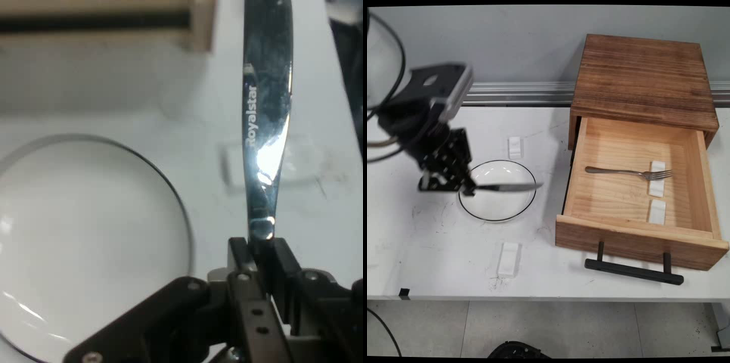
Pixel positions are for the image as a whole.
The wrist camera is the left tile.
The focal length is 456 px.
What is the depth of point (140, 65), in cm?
38.9
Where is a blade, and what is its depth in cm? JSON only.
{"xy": [266, 113], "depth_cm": 17.3}
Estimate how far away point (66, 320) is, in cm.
37.8
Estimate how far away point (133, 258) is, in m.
0.38
